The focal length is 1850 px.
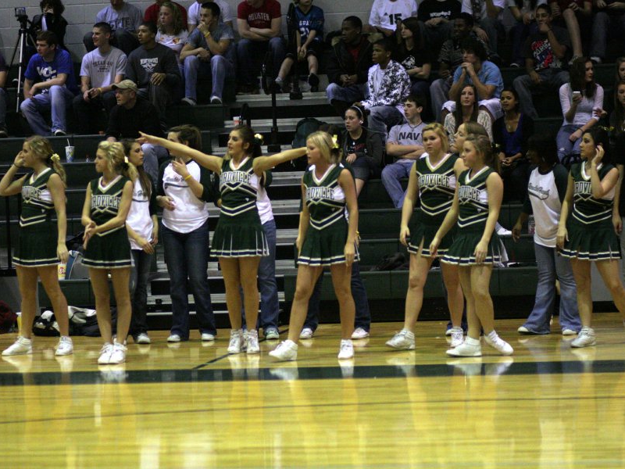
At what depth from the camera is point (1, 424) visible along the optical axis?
835 centimetres

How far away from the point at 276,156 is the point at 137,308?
2.64m

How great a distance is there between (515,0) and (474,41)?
3250 mm

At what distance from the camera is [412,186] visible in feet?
40.2

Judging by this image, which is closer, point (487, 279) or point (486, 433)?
point (486, 433)

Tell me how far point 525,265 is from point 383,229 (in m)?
1.74

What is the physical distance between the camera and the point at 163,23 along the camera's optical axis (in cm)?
2112

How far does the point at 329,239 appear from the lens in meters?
11.4

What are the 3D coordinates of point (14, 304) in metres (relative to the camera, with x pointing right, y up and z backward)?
(-2.78, -0.65, -17.25)

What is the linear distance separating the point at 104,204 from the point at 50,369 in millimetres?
1215

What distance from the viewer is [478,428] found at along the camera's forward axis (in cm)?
759

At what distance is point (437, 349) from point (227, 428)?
4.38m

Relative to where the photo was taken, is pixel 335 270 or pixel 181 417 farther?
pixel 335 270

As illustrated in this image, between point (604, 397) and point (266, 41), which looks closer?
point (604, 397)

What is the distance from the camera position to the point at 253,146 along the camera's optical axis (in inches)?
482

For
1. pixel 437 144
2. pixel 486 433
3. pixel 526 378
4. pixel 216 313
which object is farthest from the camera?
pixel 216 313

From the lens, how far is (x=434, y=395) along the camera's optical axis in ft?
29.5

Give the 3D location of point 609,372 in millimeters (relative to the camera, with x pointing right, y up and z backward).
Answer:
(1605, -744, -9969)

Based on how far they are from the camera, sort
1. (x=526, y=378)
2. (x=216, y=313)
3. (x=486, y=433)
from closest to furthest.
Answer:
(x=486, y=433) < (x=526, y=378) < (x=216, y=313)

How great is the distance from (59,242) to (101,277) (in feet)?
1.49

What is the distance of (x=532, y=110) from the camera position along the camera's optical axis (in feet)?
62.2

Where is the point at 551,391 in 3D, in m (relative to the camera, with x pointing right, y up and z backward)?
(1.17, -0.76, -9.02)

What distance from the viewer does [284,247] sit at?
1753 cm
